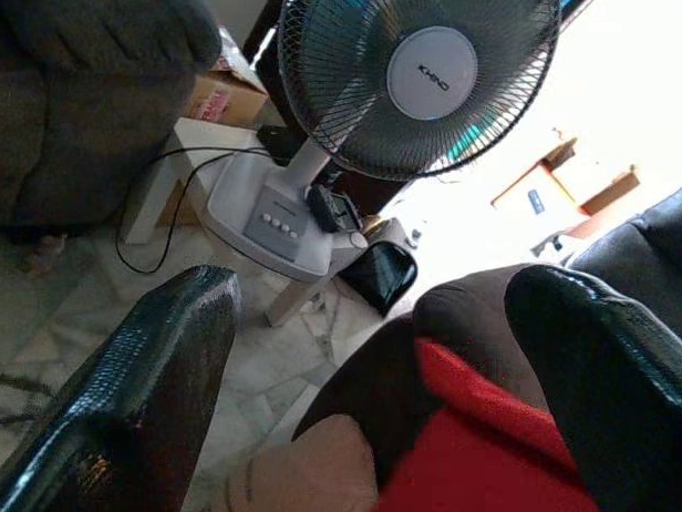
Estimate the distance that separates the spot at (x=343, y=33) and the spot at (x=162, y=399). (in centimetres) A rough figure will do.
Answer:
58 centimetres
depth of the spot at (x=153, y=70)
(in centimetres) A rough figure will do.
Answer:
68 centimetres
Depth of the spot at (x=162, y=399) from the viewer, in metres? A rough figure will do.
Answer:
0.06 metres
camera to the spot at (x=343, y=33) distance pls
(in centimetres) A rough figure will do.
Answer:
55 centimetres
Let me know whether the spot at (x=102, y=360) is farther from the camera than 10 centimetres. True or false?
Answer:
false
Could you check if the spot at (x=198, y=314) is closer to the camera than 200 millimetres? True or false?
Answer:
true
